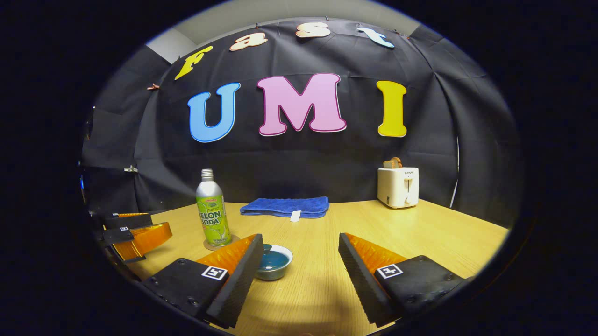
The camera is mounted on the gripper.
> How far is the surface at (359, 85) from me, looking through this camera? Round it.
about 21 inches
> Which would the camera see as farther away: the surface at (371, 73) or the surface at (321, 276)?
the surface at (371, 73)
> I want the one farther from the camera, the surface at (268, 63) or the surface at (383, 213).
the surface at (268, 63)
